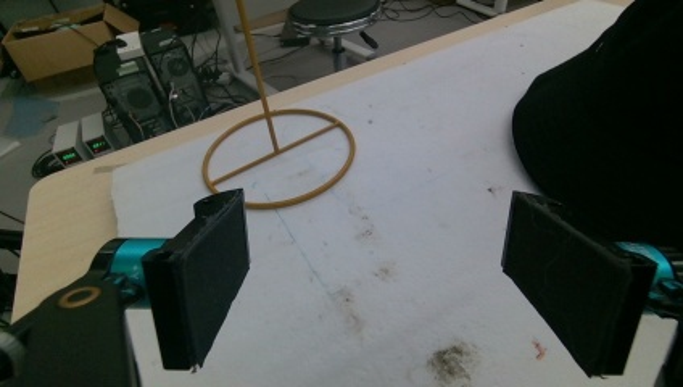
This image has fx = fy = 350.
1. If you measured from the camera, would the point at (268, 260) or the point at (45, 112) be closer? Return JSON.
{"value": "point at (268, 260)"}
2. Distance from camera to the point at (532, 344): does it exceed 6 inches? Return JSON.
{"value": true}
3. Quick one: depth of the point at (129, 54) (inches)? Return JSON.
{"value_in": 51.9}
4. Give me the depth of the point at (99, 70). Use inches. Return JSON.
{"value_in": 50.4}
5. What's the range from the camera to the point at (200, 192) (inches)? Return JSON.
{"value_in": 13.5}
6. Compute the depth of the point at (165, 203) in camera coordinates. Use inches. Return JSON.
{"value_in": 13.2}
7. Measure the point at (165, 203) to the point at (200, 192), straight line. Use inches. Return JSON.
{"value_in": 1.4}
